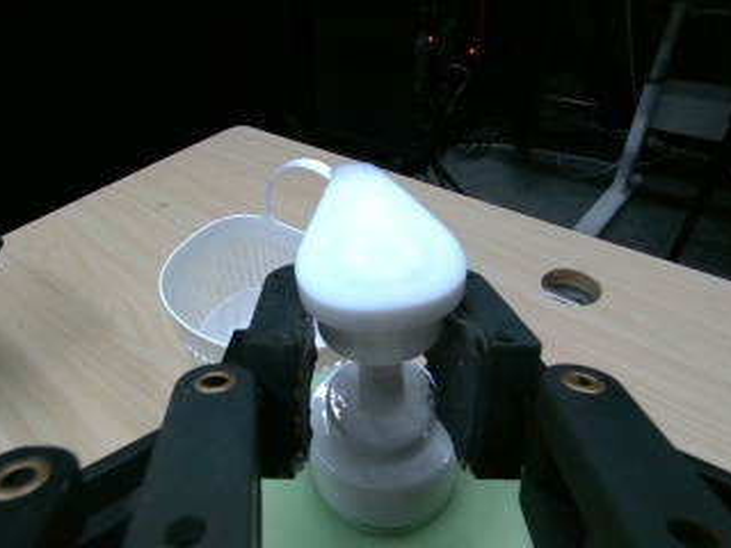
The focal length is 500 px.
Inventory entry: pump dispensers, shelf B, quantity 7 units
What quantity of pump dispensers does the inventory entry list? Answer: The entry lists 7 units of pump dispensers.
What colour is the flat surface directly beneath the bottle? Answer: Light green
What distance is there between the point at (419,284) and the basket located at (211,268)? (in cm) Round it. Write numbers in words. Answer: thirty-two centimetres
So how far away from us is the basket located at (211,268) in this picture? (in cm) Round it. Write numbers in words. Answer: thirty-eight centimetres
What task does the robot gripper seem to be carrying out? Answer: It seems to be gripping a white pump bottle by its top.
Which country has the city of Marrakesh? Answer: Morocco
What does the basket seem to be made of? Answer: White plastic
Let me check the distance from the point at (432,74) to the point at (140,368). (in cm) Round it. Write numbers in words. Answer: one hundred seventy-nine centimetres
